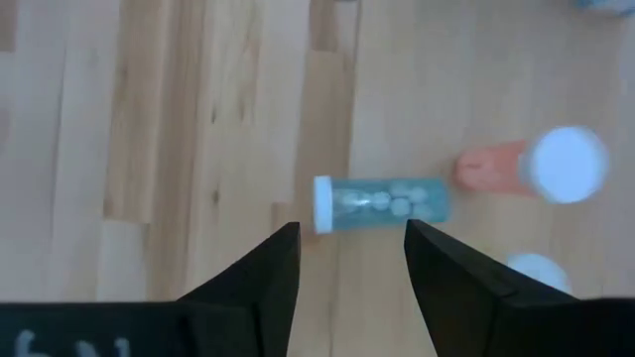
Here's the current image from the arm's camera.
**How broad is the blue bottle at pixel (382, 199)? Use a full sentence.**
The width of the blue bottle at pixel (382, 199) is 2.3 centimetres.

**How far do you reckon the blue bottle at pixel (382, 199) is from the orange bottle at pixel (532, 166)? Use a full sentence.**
The blue bottle at pixel (382, 199) and the orange bottle at pixel (532, 166) sit about 6.4 centimetres from each other.

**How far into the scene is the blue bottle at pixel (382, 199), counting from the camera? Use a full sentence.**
Measured from the camera, the blue bottle at pixel (382, 199) is 15.6 centimetres away.

